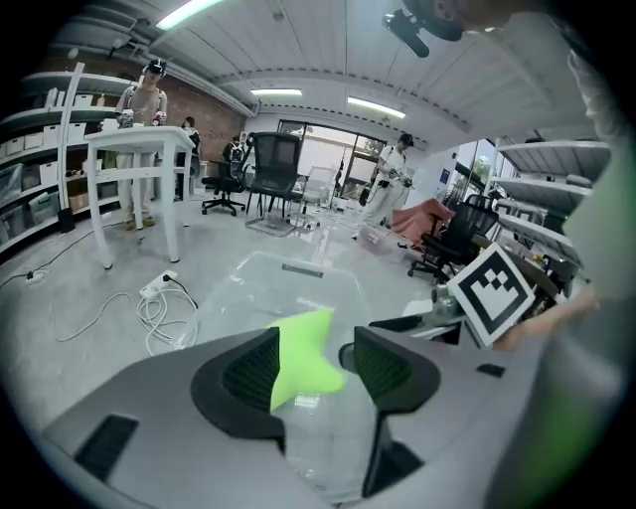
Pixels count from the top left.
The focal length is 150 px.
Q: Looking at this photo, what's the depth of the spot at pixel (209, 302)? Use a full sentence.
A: The spot at pixel (209, 302) appears at a camera distance of 32.0 cm.
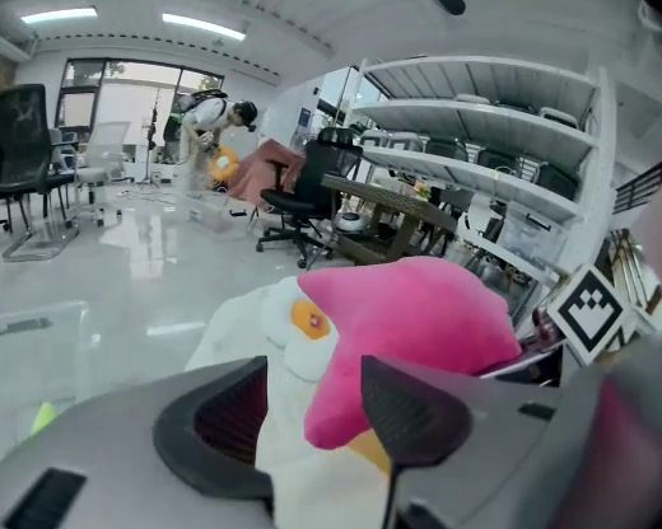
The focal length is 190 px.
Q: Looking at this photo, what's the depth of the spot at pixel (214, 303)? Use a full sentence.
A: The spot at pixel (214, 303) appears at a camera distance of 79.5 cm.
